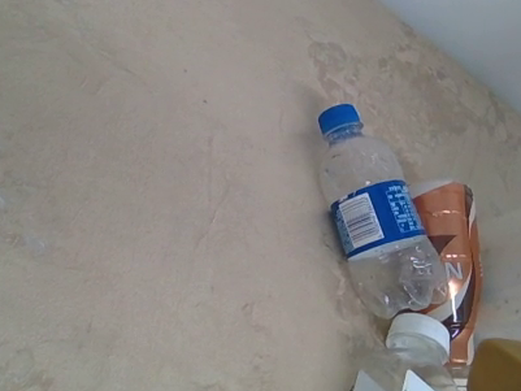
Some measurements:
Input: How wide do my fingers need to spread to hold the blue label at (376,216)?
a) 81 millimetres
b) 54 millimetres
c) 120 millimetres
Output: b
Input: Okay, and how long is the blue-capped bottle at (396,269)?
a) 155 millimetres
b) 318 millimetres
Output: a
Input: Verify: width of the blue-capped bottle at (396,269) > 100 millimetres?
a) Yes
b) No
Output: b
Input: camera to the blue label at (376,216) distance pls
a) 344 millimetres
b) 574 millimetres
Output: a
